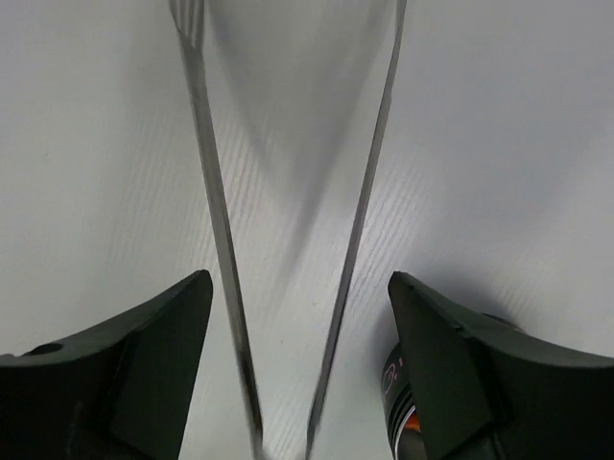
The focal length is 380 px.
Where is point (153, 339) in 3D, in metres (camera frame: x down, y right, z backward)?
(0.026, -0.038, -0.091)

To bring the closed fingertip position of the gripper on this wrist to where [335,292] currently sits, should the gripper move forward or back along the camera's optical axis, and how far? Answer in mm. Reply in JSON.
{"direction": "forward", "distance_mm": 114}

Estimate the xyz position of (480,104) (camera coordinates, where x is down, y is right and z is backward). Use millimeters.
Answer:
(-77, 103, -222)

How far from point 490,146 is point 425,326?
16.2cm

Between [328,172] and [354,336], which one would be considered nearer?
[328,172]

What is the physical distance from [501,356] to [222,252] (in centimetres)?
21.0

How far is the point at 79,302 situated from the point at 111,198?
0.09 m

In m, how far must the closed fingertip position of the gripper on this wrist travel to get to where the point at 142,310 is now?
0.06

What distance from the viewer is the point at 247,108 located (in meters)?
0.23

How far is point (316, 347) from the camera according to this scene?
27.8 centimetres

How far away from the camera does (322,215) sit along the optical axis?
246mm

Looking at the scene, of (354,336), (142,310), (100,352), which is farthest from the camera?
(354,336)

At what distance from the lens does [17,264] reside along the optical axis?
0.874ft

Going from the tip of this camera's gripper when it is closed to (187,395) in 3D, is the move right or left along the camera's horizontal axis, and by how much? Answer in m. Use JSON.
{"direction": "left", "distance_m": 0.037}

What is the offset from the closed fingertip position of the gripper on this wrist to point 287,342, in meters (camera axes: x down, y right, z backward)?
(0.062, -0.014, -0.128)

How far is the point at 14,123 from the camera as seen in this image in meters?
0.24

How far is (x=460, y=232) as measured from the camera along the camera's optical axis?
0.807ft

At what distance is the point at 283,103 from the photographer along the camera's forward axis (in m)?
0.23

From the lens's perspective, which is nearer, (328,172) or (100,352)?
(100,352)

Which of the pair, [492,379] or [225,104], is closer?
[492,379]

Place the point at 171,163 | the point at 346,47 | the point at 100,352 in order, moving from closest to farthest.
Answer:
the point at 100,352
the point at 346,47
the point at 171,163

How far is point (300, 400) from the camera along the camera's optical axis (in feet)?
0.96

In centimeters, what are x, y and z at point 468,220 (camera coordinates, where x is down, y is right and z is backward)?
(-0.8, 10.5, -24.3)

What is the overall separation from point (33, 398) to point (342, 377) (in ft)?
0.84

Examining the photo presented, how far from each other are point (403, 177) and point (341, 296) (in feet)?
0.30

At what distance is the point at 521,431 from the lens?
0.214 feet

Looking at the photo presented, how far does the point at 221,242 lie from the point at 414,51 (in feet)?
0.56
